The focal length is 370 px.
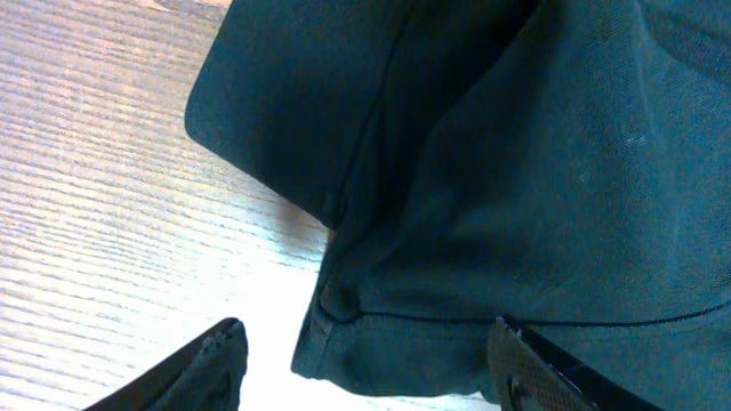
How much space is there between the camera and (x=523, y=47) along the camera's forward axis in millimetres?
138

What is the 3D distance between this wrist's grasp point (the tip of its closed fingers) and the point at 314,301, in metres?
0.060

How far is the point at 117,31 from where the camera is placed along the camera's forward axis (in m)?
0.143

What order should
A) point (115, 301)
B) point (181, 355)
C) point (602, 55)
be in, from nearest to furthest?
point (181, 355), point (602, 55), point (115, 301)

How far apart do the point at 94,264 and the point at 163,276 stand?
0.029m

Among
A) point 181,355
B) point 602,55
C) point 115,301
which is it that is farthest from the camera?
point 115,301

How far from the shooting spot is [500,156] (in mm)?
141

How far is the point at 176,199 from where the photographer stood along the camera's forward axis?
15.1cm

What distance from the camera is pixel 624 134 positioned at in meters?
0.137

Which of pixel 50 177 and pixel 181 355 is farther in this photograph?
pixel 50 177

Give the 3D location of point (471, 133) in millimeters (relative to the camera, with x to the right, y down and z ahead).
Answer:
(39, -28, 142)

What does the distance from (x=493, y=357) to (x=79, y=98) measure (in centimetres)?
17.6

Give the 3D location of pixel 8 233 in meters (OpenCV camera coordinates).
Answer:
(-0.148, 0.012, 0.151)

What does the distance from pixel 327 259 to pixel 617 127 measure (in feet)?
0.397

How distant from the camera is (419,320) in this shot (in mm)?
151

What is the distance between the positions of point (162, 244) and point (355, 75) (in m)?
0.105

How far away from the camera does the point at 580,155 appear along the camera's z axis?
0.139m

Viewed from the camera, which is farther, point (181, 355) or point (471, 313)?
point (471, 313)

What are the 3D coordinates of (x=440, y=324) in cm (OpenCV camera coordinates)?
(2.9, 4.9, 15.1)

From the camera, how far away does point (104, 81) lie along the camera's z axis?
14.5cm

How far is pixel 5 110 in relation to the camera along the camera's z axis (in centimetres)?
14.6

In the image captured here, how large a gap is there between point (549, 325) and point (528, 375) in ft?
0.290

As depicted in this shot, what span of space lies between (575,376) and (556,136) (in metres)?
0.100

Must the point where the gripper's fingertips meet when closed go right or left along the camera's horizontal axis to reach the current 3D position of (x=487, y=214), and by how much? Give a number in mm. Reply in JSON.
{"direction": "right", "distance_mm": 47}

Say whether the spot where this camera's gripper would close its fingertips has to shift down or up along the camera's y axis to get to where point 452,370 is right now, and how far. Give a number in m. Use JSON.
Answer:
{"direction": "down", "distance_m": 0.035}

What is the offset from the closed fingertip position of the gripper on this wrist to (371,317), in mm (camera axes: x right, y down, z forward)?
(2, 12, 55)

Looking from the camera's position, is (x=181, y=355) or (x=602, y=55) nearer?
(x=181, y=355)
